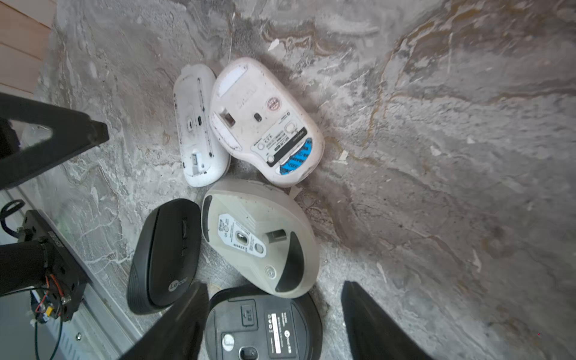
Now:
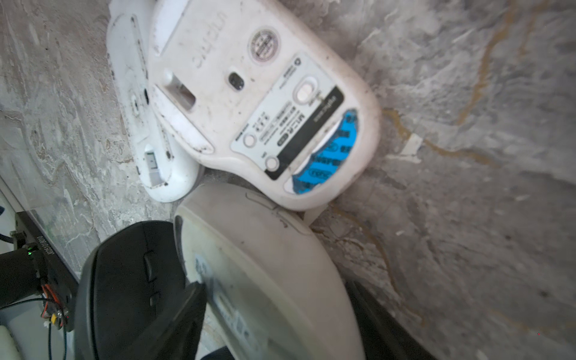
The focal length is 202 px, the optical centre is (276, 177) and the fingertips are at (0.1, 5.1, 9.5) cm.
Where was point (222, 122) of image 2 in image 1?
[248, 135]
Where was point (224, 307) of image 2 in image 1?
[240, 240]
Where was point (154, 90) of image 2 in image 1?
[213, 114]
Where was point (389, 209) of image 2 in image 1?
[334, 189]
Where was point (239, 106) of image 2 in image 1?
[257, 129]
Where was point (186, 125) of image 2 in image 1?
[228, 134]
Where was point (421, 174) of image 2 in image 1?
[348, 170]
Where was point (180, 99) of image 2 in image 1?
[225, 121]
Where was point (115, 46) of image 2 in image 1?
[181, 90]
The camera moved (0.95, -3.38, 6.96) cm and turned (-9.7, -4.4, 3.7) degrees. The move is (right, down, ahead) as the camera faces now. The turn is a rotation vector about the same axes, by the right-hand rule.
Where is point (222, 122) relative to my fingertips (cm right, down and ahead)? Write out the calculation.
Match in image 1: (248, 135)
Lens distortion: small
Corrected for the turn = (248, 135) rotated by (9.7, 4.4, -3.7) degrees = (259, 100)
Parallax in x = 259 - 222 = 37 px
Pixels from centre = 259 - 276 = -17 px
Depth = (focal length * move right - pixels from centre * move ahead) / parallax = (202 * 0.95 - (-17) * 6.96) / 37 = (191.9 - (-118.32)) / 37 = 310.22 / 37 = 8.4 cm
Right of the camera: about -2.2 cm
Down from the camera: about -2.1 cm
Offset = (right, down, depth) - fingertips = (-2.2, -2.1, 8.4) - (0.1, 5.1, 9.5) = (-2.3, -7.2, -1.1) cm
Is that point where the fingertips would close? no
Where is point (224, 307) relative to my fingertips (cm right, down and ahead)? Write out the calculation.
Match in image 1: (240, 240)
Lens distortion: small
Corrected for the turn = (240, 240) rotated by (9.7, 4.4, -3.7) degrees = (260, 205)
Parallax in y = 205 - 307 = -102 px
Pixels from centre = 205 - 177 = 28 px
Depth = (focal length * move down - pixels from centre * move ahead) / parallax = (202 * (-3.38) - 28 * 6.96) / (-102) = (-682.76 - 194.88) / (-102) = -877.64 / (-102) = 8.6 cm
Right of the camera: about -2.2 cm
Down from the camera: about 5.2 cm
Offset = (right, down, depth) - fingertips = (-2.2, 5.2, 8.6) - (0.1, 5.1, 9.5) = (-2.3, 0.1, -0.9) cm
Is that point where the fingertips would close? maybe
